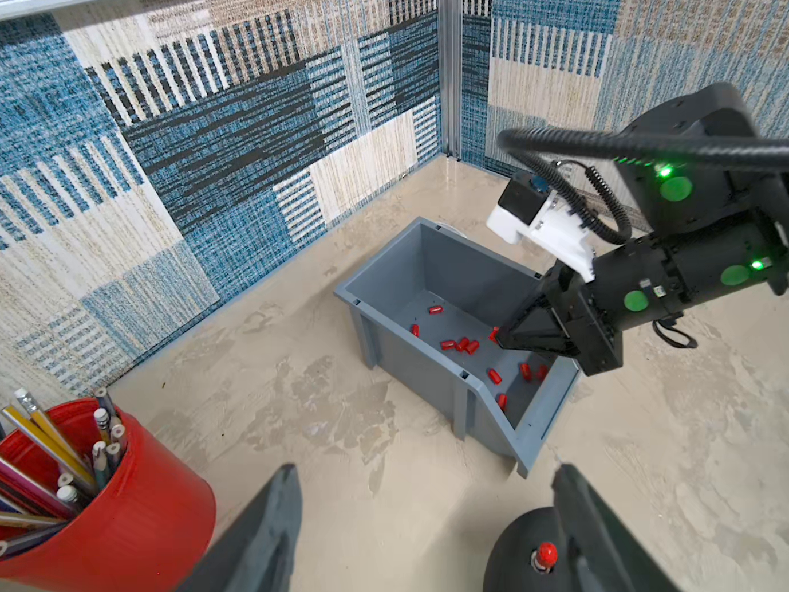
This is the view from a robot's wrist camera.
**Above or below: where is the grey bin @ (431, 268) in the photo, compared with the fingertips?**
above

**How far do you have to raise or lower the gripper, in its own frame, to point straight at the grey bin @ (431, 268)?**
down by 16 centimetres

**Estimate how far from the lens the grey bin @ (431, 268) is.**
roughly 53 centimetres

